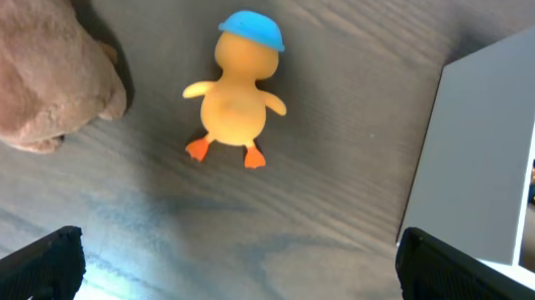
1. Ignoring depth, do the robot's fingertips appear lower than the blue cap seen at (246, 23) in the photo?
Yes
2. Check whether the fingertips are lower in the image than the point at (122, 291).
No
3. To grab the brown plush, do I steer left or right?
Left
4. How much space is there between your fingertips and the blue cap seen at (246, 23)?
7.2 inches
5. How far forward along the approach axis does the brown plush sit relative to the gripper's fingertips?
4.0 inches
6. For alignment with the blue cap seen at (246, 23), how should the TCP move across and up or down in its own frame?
Right 0.3 inches and up 1.4 inches
